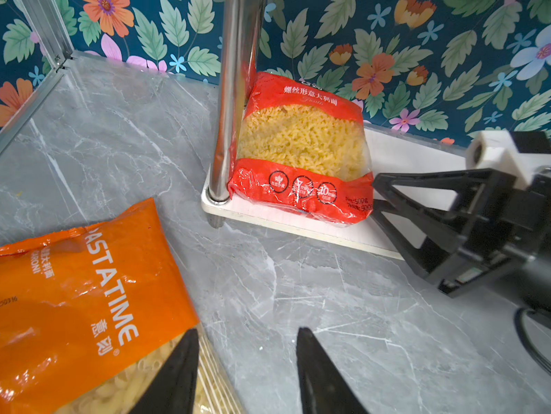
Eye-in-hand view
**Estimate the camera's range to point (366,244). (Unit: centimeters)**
28.8 cm

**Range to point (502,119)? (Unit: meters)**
0.555 m

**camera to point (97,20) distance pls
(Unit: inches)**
15.0 in

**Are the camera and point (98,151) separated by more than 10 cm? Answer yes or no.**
yes

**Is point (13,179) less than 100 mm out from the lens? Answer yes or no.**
no

